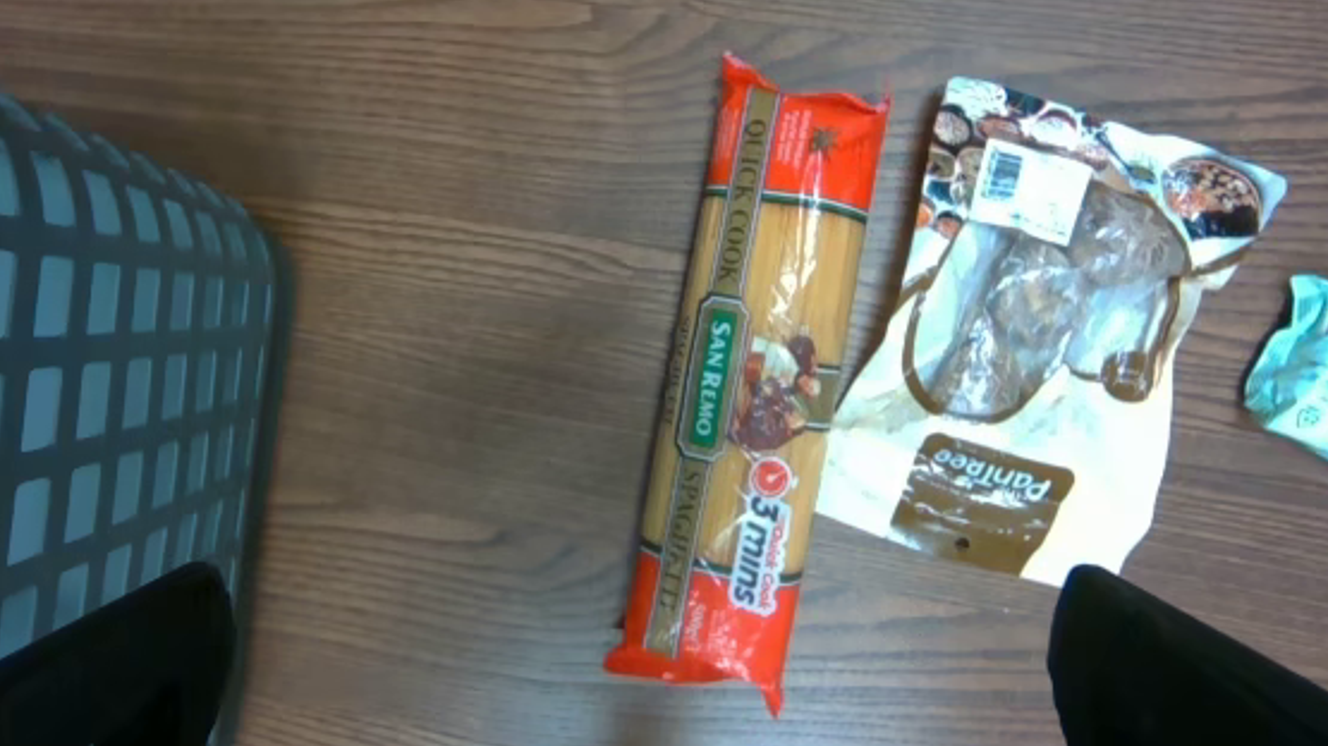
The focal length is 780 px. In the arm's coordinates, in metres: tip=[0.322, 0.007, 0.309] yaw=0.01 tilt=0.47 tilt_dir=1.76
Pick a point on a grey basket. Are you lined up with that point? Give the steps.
Grey basket: pixel (77, 276)
Going straight down, the gripper lands at: (678, 405)
Gap right in the picture ~ -0.192 m
Gap up in the picture ~ 0.050 m
Picture right, in the arm's axes = (cos(yaw), sin(yaw)) = (cos(0.01), sin(0.01)) = (1.000, 0.010)
Picture up, in the arm's axes = (-sin(yaw), cos(yaw)) = (-0.010, 1.000)
Move = gap right * picture right + gap up * picture up = -0.192 * (1.000, 0.010) + 0.050 * (-0.010, 1.000) = (-0.193, 0.048) m
Target = tip + move = (0.322, 0.007) + (-0.193, 0.048) = (0.129, 0.055) m
Distance to move = sqrt((-0.193)**2 + 0.048**2) = 0.199 m
Lined up (within 0.02 m)? 0.199 >= 0.02, so no
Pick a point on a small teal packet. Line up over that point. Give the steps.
Small teal packet: pixel (1322, 378)
Going straight down, the gripper lands at: (678, 405)
Gap right in the picture ~ 0.307 m
Gap up in the picture ~ 0.018 m
Picture right, in the arm's axes = (cos(yaw), sin(yaw)) = (cos(0.01), sin(0.01)) = (1.000, 0.010)
Picture up, in the arm's axes = (-sin(yaw), cos(yaw)) = (-0.010, 1.000)
Move = gap right * picture right + gap up * picture up = 0.307 * (1.000, 0.010) + 0.018 * (-0.010, 1.000) = (0.307, 0.021) m
Target = tip + move = (0.322, 0.007) + (0.307, 0.021) = (0.629, 0.028) m
Distance to move = sqrt(0.307**2 + 0.021**2) = 0.308 m
Lined up to begin with (within 0.02 m)? 0.308 >= 0.02, so no
